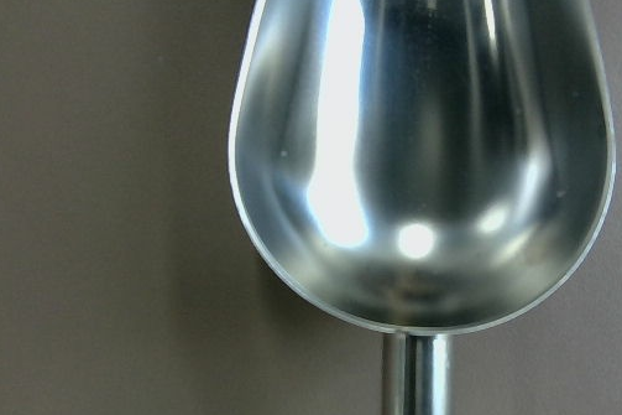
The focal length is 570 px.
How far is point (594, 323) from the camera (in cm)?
19.0
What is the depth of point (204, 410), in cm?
18.7
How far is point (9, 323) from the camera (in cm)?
18.3
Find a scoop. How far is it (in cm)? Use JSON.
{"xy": [422, 131], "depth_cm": 16.3}
